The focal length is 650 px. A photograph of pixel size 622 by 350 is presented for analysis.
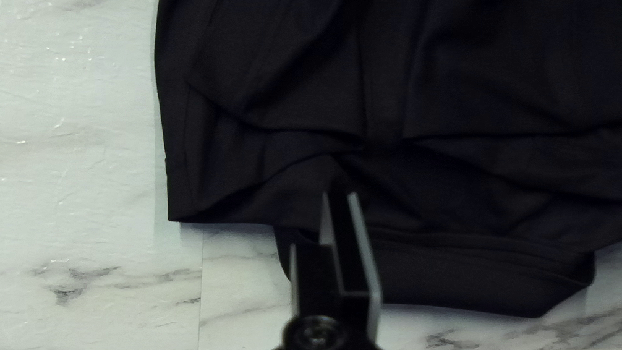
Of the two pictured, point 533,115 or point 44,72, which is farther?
point 533,115

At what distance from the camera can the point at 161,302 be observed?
37.6 centimetres

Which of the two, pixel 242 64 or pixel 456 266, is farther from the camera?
pixel 456 266

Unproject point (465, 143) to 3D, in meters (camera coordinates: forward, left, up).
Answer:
(0.385, -0.089, 0.018)

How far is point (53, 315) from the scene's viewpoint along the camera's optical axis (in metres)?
0.363

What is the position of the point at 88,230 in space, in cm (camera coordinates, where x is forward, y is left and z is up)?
(36.4, 12.8, -3.2)

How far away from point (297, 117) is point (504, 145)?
0.402ft

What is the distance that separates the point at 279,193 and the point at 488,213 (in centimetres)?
13.1

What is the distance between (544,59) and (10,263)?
0.329 meters

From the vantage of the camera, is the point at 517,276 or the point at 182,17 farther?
the point at 517,276

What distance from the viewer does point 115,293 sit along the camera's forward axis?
1.215 feet

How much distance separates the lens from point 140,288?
37.3 centimetres

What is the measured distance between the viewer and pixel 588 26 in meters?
0.402

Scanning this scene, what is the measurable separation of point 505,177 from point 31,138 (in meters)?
0.271

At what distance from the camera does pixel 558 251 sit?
392mm

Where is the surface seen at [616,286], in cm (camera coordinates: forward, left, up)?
(44.0, -20.0, -7.4)

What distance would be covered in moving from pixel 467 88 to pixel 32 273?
0.885ft

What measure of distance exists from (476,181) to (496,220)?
0.087 feet

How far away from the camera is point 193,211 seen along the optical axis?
1.174 feet

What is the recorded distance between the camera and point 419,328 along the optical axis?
0.413 meters

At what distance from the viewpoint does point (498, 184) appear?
0.395m
